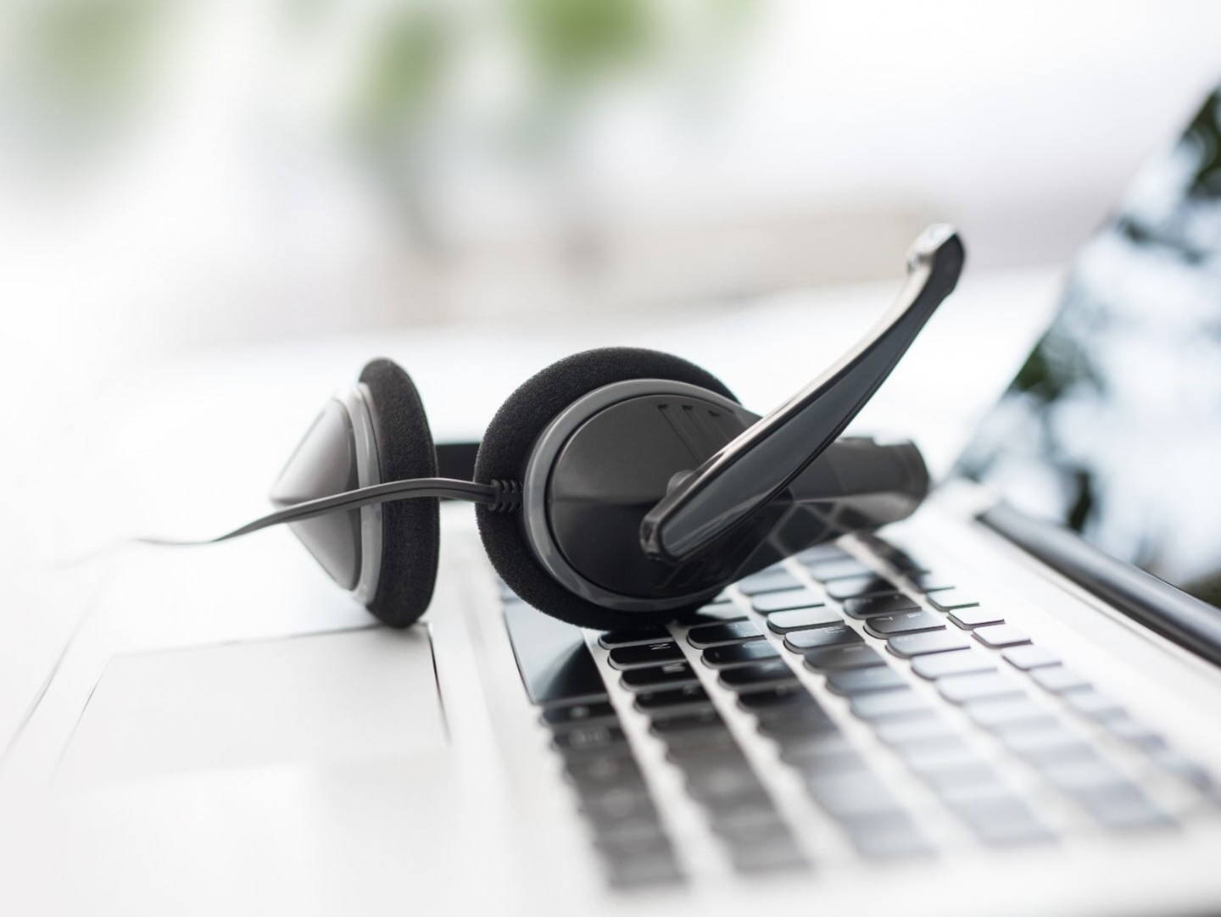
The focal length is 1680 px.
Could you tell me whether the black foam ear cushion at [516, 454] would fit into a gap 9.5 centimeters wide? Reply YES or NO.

YES

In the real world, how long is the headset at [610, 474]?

18.2 centimeters

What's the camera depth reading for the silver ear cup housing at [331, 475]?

42.0 centimeters

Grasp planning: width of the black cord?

0.3 centimeters

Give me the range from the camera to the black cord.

39.4 centimeters

